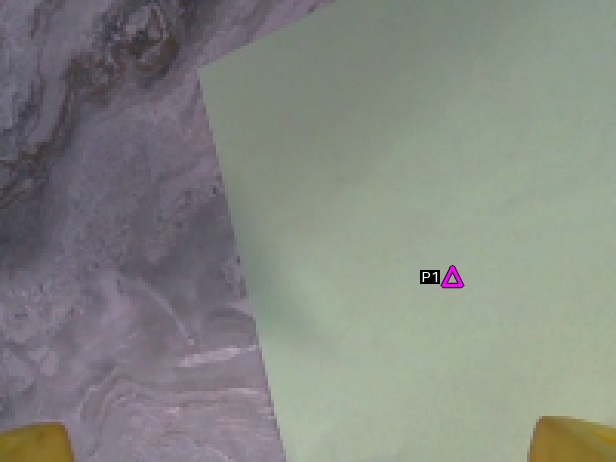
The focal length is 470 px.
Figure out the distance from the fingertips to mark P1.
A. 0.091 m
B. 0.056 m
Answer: B. 0.056 m
